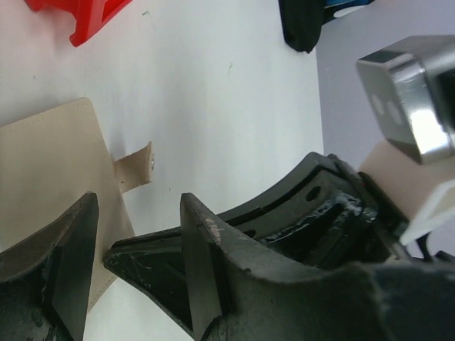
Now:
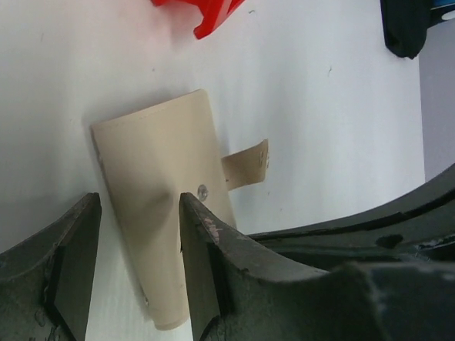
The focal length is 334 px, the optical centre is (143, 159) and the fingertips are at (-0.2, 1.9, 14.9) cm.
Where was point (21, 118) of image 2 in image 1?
out of view
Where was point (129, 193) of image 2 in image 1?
[8, 204]
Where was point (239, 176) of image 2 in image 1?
[134, 177]
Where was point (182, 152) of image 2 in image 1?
[64, 162]
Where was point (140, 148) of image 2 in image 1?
[15, 162]
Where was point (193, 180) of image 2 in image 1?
[78, 188]
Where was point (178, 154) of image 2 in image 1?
[60, 164]
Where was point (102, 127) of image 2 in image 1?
out of view
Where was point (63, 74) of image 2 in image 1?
out of view
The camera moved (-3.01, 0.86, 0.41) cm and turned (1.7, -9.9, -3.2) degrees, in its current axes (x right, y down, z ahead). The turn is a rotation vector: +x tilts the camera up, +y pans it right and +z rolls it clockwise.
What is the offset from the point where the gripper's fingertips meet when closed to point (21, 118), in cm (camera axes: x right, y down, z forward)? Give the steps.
Same point in image 1: out of view, so can't triangulate
Estimated depth ~ 13.5 cm
Right of the camera = (x - centre x) * depth / focal length = (21 - 143) * 13.5 / 334 = -4.9 cm
Down from the camera = (y - centre y) * depth / focal length = (118 - 159) * 13.5 / 334 = -1.7 cm
From the fingertips = (right, down, depth) - fingertips = (-4.9, -1.7, 13.5) - (-0.2, 1.9, 14.9) = (-4.7, -3.6, -1.4) cm
Would the fingertips close on that exact spot? no
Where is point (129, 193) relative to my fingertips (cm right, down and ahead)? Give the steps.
Same point in image 1: (8, 204)
Lens distortion: small
With the camera's turn undone = (8, 204) rotated by (-1.7, 9.9, 3.2) degrees = (69, 206)
Parallax in x = 69 - 129 = -60 px
Pixels from centre = 69 - 143 = -74 px
Depth = (focal length * move right - pixels from centre * move ahead) / parallax = (334 * (-3.01) - (-74) * 0.41) / (-60) = (-1005.34 - (-30.34)) / (-60) = -975 / (-60) = 16.2 cm
Right of the camera = (x - centre x) * depth / focal length = (129 - 143) * 16.2 / 334 = -0.7 cm
Down from the camera = (y - centre y) * depth / focal length = (193 - 159) * 16.2 / 334 = 1.6 cm
From the fingertips = (right, down, depth) - fingertips = (-0.7, 1.6, 16.2) - (-0.2, 1.9, 14.9) = (-0.5, -0.3, 1.3) cm
Would the fingertips close on that exact spot? maybe
